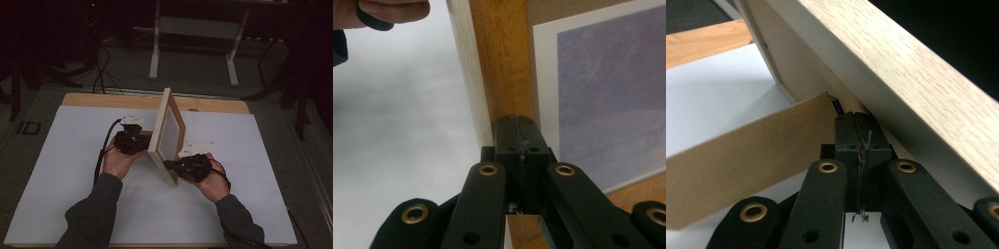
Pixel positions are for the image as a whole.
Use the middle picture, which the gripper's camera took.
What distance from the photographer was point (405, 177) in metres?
0.208

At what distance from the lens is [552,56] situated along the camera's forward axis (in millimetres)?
104

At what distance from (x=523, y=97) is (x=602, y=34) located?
46 mm

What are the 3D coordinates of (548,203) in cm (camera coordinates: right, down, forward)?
(1.6, 2.6, 7.5)

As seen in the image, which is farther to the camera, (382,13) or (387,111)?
(387,111)

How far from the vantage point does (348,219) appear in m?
0.187

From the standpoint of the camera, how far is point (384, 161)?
0.217m

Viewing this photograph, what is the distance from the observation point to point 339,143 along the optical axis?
22.8 cm

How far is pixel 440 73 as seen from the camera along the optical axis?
290 mm

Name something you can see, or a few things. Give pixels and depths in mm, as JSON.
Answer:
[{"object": "wooden side rail", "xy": [504, 62], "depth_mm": 96}]

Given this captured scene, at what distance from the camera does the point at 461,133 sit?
0.238m

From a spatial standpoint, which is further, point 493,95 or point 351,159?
point 351,159

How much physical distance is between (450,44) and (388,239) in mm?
315

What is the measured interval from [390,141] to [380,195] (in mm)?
56

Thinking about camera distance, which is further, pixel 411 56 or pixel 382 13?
pixel 411 56

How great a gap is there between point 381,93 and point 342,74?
0.233 ft

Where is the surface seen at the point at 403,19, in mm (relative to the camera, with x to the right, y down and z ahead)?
(-61, -67, 139)

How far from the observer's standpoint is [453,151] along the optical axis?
22.6cm
